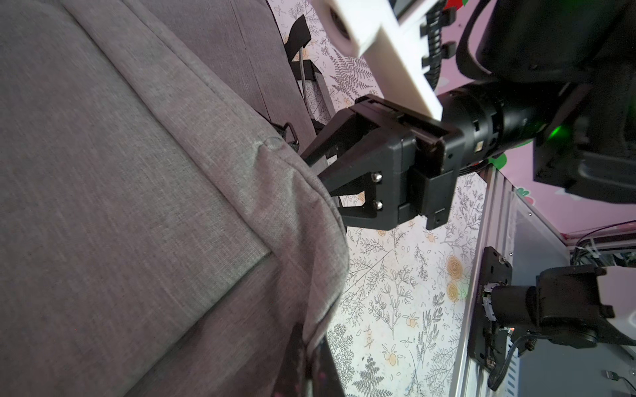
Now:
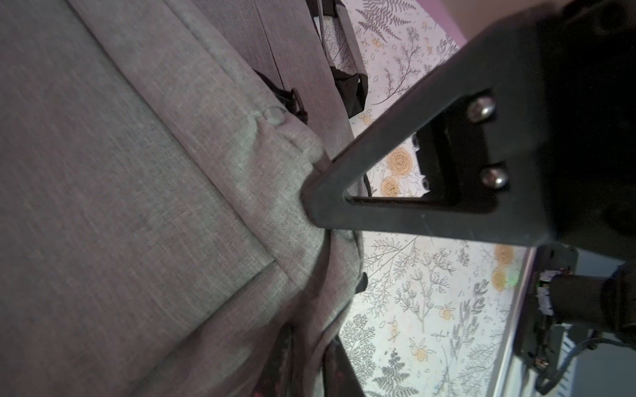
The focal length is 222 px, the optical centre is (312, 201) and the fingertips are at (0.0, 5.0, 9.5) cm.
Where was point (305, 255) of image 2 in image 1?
[293, 246]
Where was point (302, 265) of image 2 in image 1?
[291, 256]
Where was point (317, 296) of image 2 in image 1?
[308, 289]
